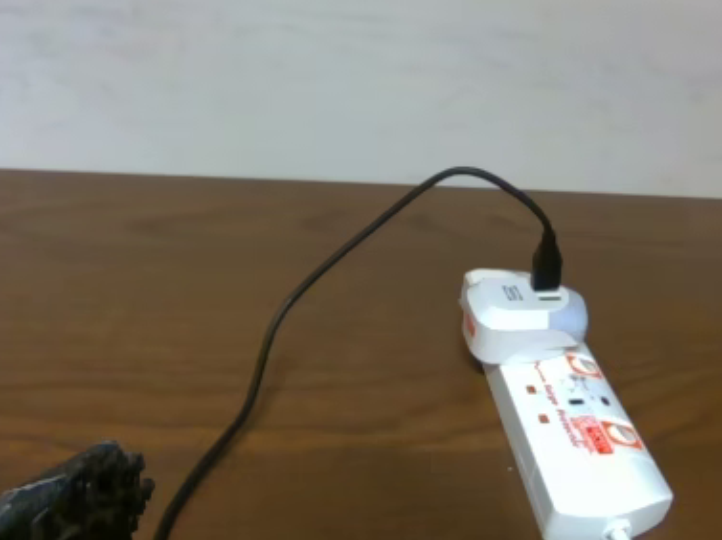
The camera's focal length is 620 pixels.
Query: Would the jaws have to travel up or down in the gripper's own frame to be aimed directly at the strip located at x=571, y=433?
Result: down
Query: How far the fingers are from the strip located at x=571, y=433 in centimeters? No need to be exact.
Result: about 23 cm
